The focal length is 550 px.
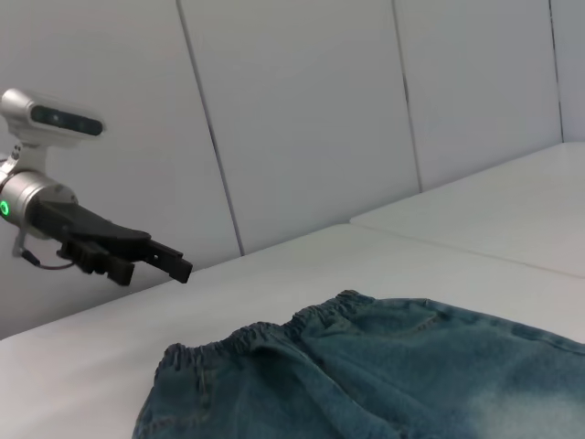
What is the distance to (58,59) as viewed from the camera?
0.764m

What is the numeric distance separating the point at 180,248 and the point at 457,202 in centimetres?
47.2

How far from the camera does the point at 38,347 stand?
0.728m

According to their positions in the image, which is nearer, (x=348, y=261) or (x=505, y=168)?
(x=348, y=261)

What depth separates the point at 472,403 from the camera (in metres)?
0.411

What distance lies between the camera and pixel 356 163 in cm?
99.8

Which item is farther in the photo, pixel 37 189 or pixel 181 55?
pixel 181 55

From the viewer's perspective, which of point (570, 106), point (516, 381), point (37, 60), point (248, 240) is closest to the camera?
point (516, 381)

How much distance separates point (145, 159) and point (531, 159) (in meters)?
0.766

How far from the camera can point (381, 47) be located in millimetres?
980

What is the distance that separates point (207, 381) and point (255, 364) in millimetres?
48

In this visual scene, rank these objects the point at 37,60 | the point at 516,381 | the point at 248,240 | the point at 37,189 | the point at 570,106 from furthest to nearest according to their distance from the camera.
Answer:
the point at 570,106 → the point at 248,240 → the point at 37,60 → the point at 37,189 → the point at 516,381

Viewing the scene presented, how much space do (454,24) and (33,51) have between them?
28.33 inches

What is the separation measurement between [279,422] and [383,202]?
65.3 cm

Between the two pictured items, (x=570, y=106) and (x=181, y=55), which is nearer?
(x=181, y=55)

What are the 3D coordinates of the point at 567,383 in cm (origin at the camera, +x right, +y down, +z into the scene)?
(19.7, 11.9, 41.1)

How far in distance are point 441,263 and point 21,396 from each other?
0.505 m

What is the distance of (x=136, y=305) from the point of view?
80.7 cm

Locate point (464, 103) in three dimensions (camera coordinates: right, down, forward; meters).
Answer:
(0.322, -0.227, 1.078)

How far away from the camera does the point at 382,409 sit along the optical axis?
1.393 ft

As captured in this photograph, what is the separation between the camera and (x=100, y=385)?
578 millimetres

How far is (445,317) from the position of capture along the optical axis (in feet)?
1.786

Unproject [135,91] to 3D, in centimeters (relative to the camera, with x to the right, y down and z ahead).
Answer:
(-23.8, -18.9, 81.4)
